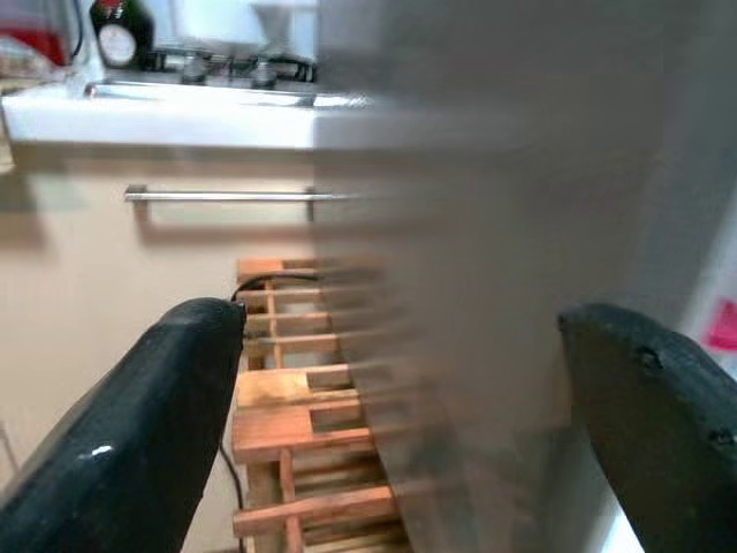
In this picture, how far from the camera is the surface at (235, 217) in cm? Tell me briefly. Looks like 52.2 cm.
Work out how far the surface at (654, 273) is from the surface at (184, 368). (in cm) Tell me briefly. Just about 8.7 cm.
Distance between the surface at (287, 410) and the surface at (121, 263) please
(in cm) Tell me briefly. ~31.1 cm
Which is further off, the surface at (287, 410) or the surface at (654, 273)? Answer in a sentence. That's the surface at (287, 410).
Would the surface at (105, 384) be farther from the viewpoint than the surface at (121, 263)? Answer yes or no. No
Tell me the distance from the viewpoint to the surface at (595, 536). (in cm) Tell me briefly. Approximately 11.0 cm.
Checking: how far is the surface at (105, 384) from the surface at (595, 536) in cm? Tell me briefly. Approximately 11.1 cm.
